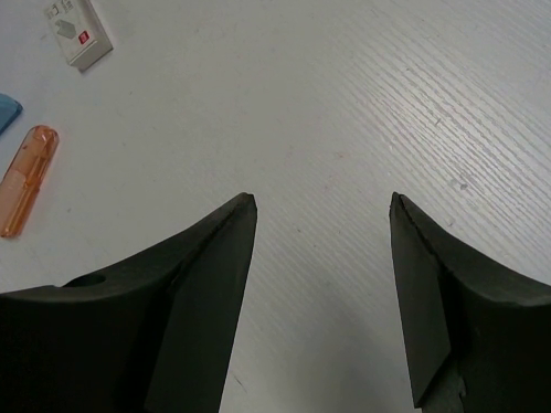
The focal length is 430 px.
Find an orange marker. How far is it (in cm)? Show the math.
Location: (12, 202)
Endpoints: (6, 174), (39, 189)
Size in pixels = sqrt((39 - 6)^2 + (189 - 174)^2) = 36 px
True size ≈ 2.6 cm
Depth = focal length * true size / size in pixels = 430 * 2.6 / 36 = 31.1 cm
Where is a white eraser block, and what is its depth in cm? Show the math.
Location: (76, 25)
Endpoints: (57, 39), (98, 19)
Size in pixels = sqrt((98 - 57)^2 + (39 - 19)^2) = 46 px
True size ≈ 3.3 cm
Depth = focal length * true size / size in pixels = 430 * 3.3 / 46 = 30.8 cm
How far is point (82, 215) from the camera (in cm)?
30.8
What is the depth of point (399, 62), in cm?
27.2
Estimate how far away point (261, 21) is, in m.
0.300
